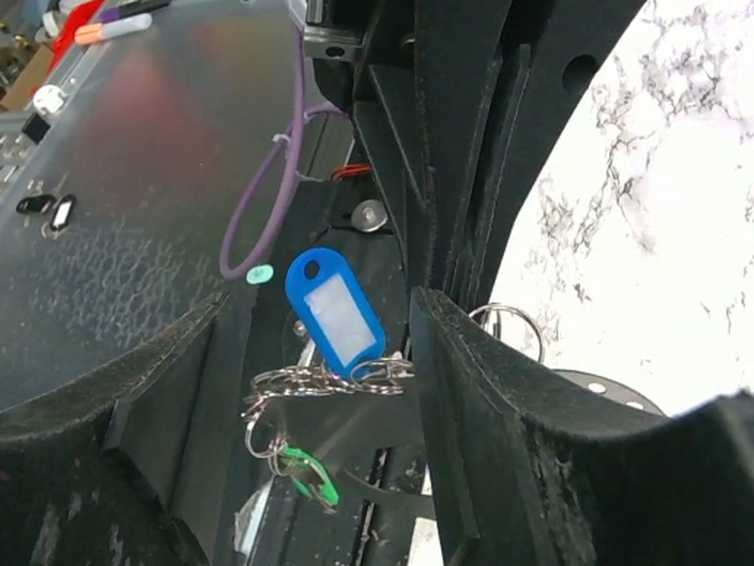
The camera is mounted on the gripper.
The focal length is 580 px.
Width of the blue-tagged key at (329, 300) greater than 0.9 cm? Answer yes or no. Yes
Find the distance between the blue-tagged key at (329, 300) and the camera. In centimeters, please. The range from the camera to the blue-tagged key at (329, 300) is 18.0 cm.
